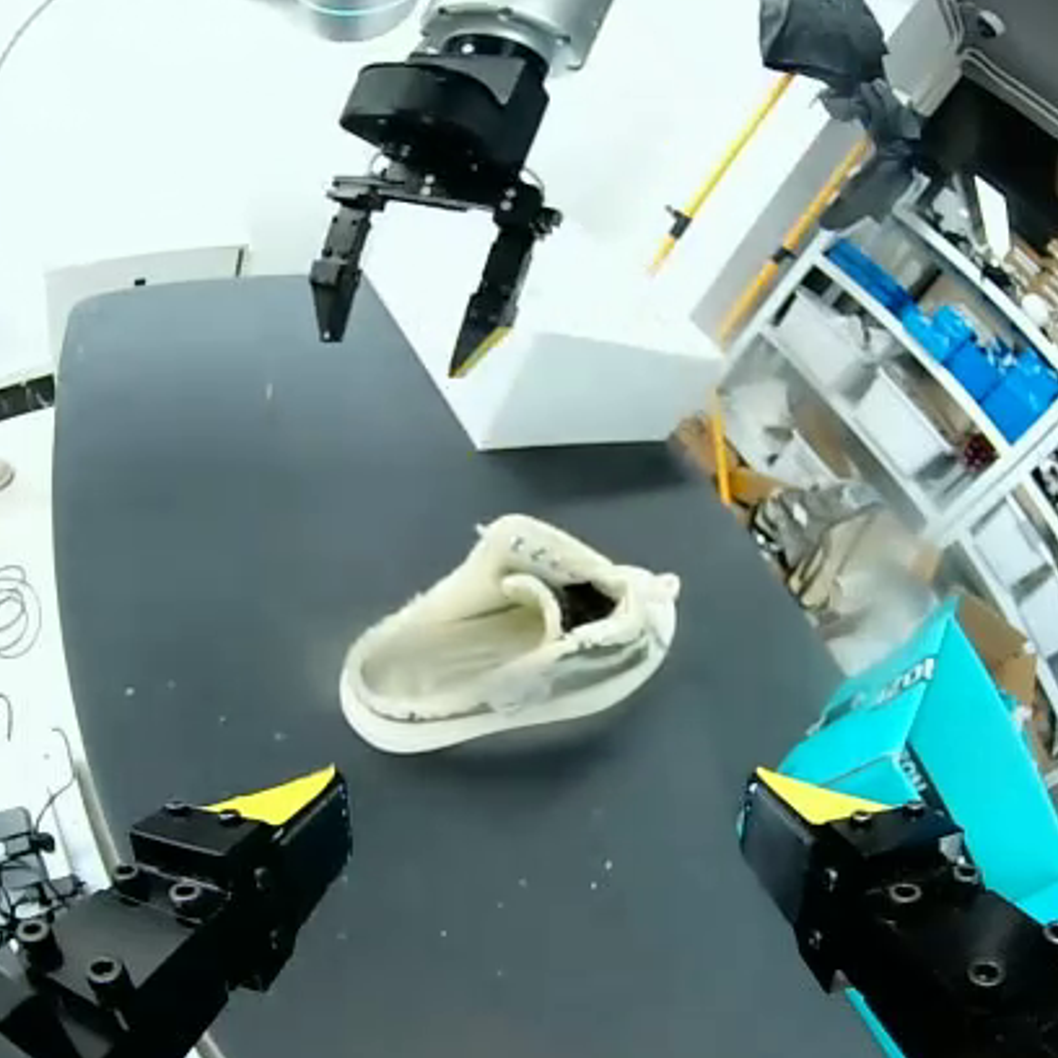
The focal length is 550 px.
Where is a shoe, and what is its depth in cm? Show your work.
Pixel: (540, 634)
Edge pixels: (484, 527), (527, 724)
Apparent span = √((527 − 484)² + (724 − 527)²) = 202 px
Actual span ≈ 12.1 cm
Distance = focal length × actual span ÷ apparent span = 550 × 12.1 ÷ 202 = 32.9 cm
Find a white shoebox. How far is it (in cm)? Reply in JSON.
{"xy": [592, 369], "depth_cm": 48.9}
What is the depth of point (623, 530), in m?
0.544
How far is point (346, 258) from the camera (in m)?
0.254
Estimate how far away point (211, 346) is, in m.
0.435
